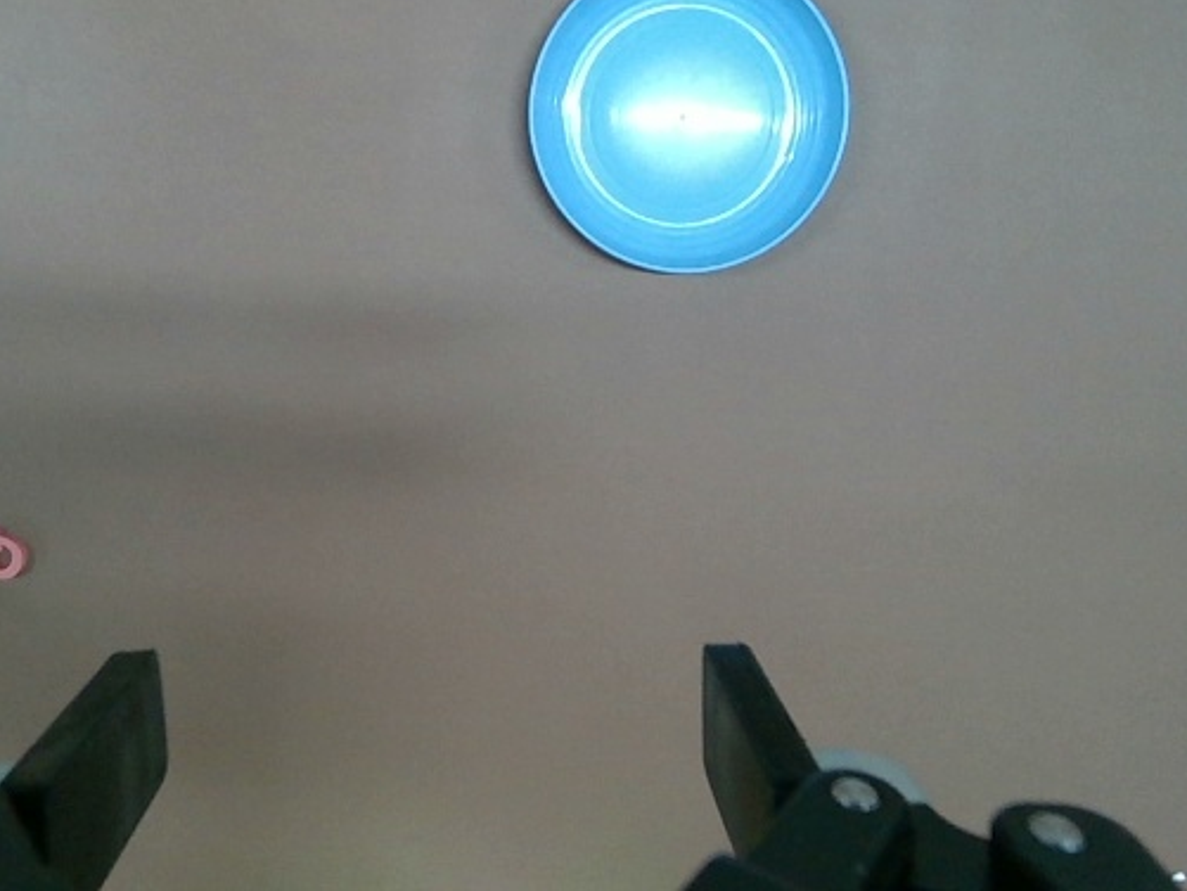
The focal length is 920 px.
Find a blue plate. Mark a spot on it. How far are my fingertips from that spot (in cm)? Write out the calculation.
Where the fingertips would meet: pixel (435, 659), depth ~ 16.4 cm
Blue plate: pixel (688, 107), depth ~ 57.9 cm
Forward = object depth - fingertip depth = 57.9 - 16.4 = 41.5 cm
Right of the fingertips ~ 13.2 cm
Down from the fingertips ~ -19.8 cm
Distance = sqrt(forward**2 + right**2 + down**2) = sqrt(41.5**2 + 13.2**2 + (-19.8)**2) = 47.8 cm
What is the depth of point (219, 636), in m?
0.65
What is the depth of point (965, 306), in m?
0.59
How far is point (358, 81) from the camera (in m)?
0.59
